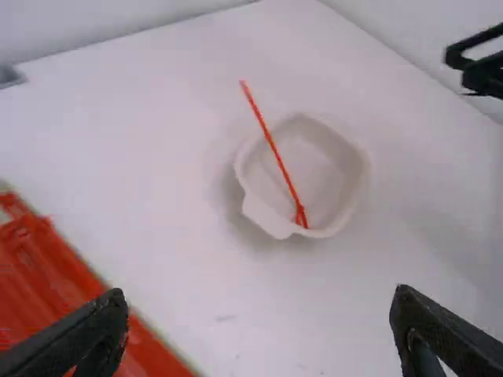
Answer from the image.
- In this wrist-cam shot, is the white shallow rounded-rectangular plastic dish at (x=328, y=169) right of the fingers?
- yes
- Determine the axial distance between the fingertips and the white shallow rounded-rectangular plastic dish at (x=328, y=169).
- It's 34.2 cm.
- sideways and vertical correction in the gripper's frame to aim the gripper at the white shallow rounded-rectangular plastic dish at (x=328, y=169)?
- Go 10.1 cm to the right and 9.3 cm down.
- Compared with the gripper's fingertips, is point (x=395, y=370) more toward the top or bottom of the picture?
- Point (x=395, y=370) is nearer the bottom of the picture than the gripper's fingertips.
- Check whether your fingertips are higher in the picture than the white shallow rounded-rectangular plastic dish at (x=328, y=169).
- No.
